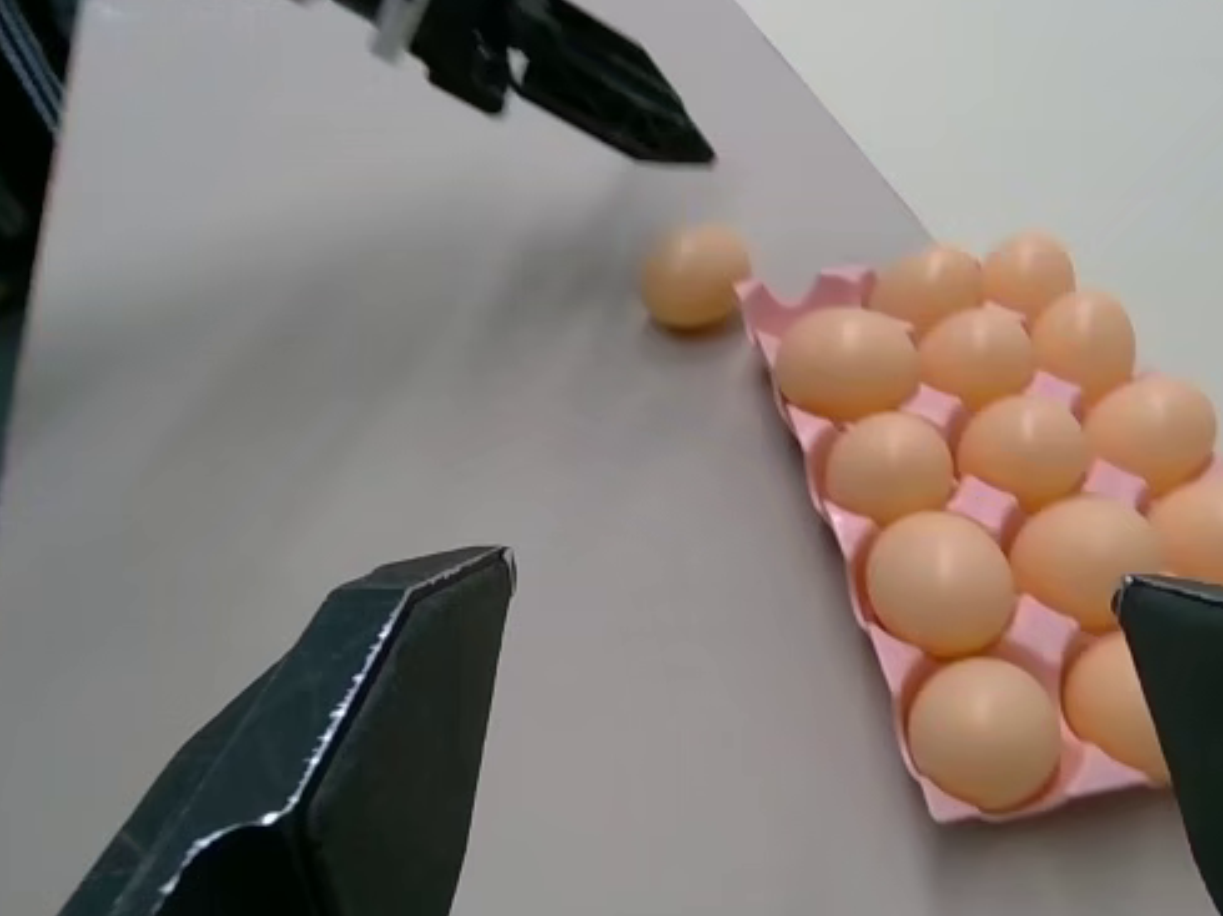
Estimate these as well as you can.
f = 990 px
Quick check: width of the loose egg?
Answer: I'd put it at 4 centimeters.
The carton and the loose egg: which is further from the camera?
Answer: The loose egg, I'd say.
